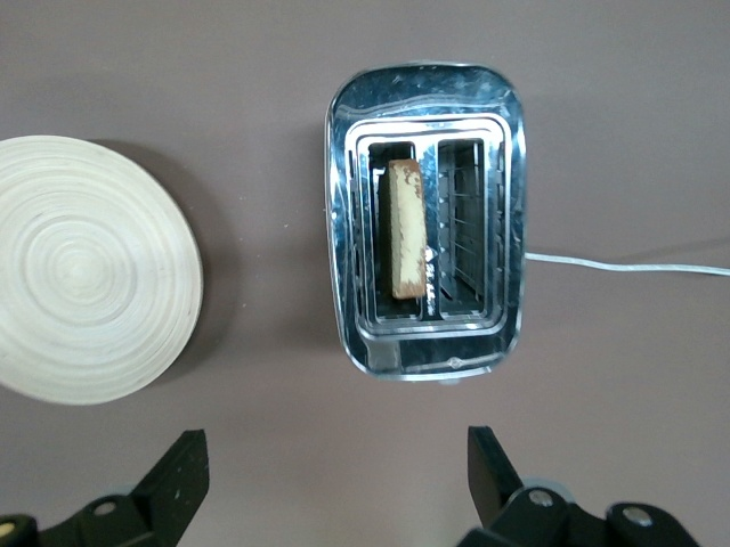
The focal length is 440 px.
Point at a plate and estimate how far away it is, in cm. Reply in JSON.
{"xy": [103, 270], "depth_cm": 51.0}
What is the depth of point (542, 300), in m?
0.54
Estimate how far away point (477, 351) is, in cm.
35.8
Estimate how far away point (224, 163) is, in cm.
50.2
